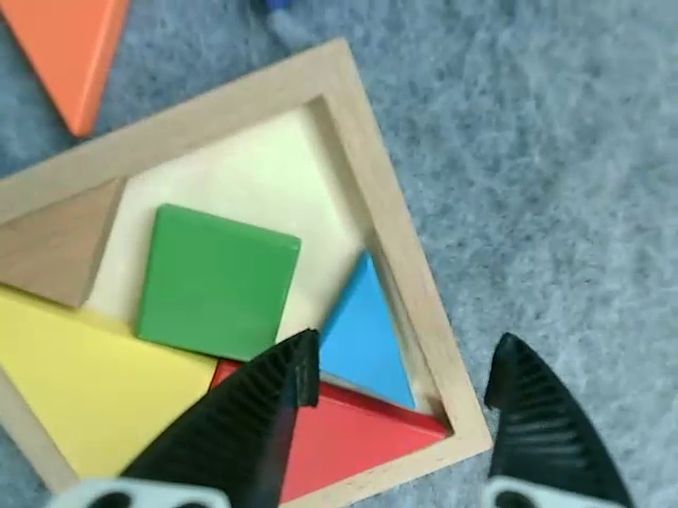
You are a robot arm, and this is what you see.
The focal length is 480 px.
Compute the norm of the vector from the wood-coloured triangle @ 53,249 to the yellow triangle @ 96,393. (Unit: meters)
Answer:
0.039
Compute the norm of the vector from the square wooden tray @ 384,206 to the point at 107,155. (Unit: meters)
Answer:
0.065
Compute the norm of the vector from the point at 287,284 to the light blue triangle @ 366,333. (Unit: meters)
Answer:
0.026
